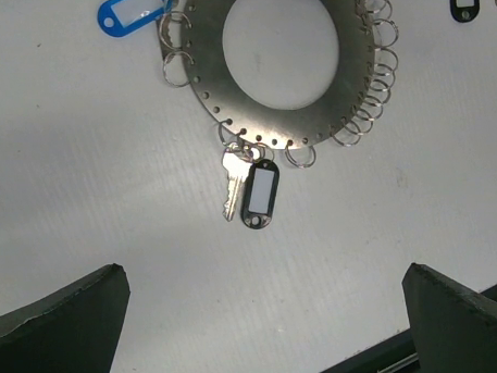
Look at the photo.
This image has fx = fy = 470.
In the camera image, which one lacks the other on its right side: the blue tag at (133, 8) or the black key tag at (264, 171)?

the black key tag

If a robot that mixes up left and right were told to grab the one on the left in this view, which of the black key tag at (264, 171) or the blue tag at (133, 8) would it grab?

the black key tag

